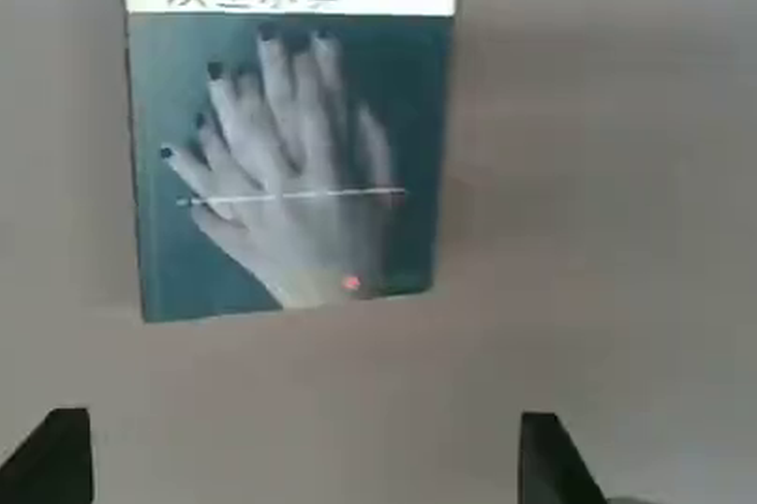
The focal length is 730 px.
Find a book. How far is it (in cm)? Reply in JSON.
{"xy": [289, 27], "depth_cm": 36.3}
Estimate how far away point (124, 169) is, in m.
0.399
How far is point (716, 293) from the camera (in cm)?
46.0
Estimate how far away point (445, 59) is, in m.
0.386
